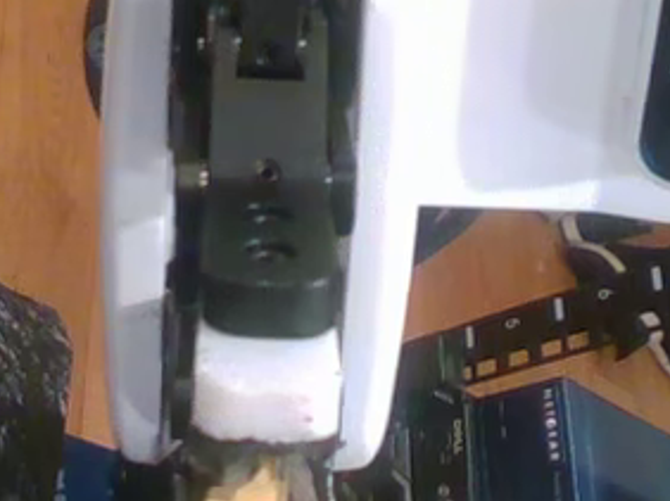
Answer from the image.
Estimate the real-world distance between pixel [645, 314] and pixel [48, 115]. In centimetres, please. around 160.0cm
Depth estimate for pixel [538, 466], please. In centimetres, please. around 60.4cm
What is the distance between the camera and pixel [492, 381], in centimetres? around 65.1cm
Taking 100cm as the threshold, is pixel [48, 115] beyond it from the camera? yes
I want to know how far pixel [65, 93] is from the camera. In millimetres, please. around 2138mm
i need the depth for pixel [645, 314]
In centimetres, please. around 60.7cm
